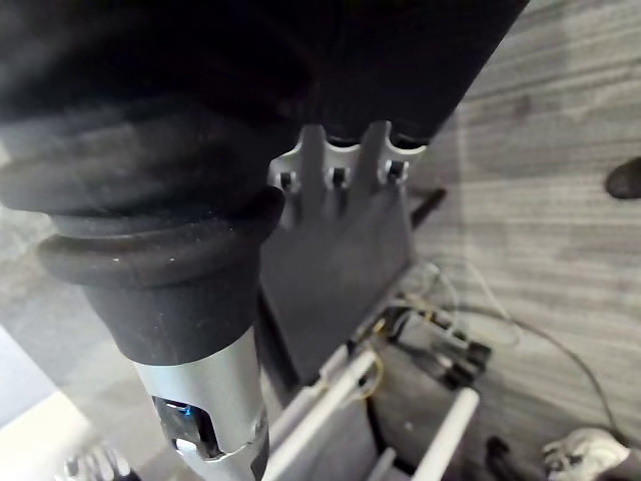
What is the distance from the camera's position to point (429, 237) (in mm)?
809

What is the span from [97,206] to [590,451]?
117.5 centimetres

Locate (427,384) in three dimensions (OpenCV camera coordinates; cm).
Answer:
(42.8, 49.2, 112.8)

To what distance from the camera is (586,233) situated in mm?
580

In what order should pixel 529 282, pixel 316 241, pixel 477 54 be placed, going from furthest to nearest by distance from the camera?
pixel 529 282
pixel 316 241
pixel 477 54

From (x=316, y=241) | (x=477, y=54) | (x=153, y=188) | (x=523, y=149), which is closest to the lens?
(x=153, y=188)

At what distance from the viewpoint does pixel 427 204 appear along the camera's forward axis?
0.75 metres

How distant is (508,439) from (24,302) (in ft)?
4.29

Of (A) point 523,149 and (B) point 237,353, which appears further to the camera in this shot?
(A) point 523,149

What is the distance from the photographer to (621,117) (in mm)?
464

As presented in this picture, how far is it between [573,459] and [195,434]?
113.4cm

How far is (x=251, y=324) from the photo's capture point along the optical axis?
7.7 cm

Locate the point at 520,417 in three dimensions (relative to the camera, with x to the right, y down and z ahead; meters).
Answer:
(0.640, 0.508, 0.923)

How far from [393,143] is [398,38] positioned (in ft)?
0.20

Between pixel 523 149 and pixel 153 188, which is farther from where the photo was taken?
pixel 523 149

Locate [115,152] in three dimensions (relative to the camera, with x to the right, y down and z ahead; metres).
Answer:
(-0.030, -0.015, 0.046)

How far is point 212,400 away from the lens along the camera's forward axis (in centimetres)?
7.6

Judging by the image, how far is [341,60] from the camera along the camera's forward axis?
0.218 feet

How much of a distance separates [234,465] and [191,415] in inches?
0.95

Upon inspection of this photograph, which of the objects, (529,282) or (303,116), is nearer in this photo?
(303,116)

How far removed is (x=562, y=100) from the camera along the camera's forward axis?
49.9 cm

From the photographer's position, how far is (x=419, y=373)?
1.12m

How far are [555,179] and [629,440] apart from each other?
0.74 metres
